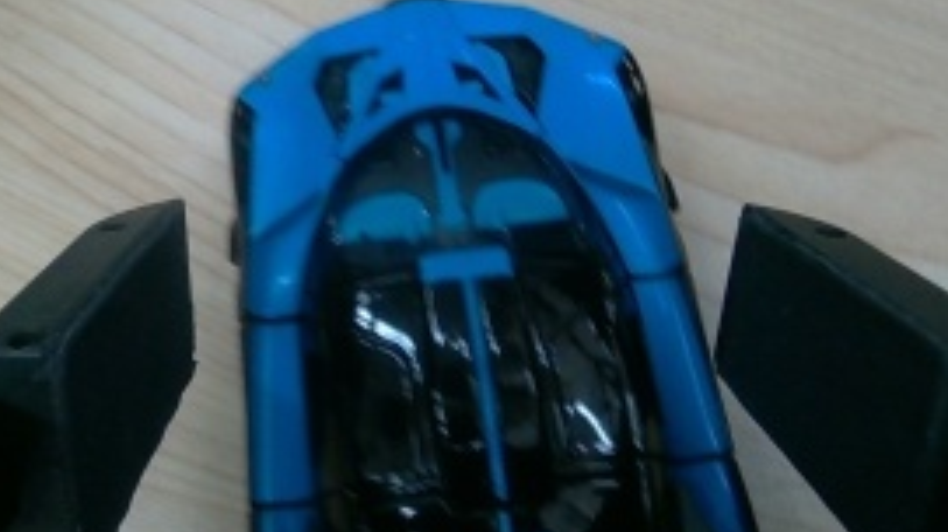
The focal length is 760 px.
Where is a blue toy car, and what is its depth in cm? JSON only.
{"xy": [498, 484], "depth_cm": 7.7}
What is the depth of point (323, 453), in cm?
8.0
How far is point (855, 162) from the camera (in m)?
0.14
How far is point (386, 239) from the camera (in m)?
0.09
